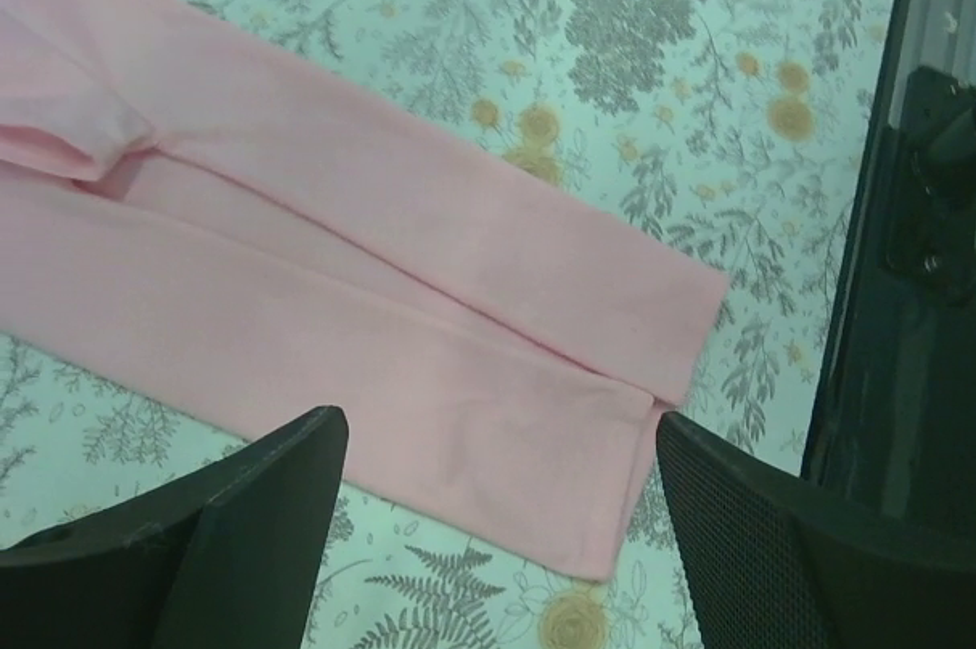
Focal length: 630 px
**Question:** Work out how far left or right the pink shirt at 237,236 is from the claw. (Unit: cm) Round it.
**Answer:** 16 to the left

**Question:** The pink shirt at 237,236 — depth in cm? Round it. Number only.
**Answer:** 39

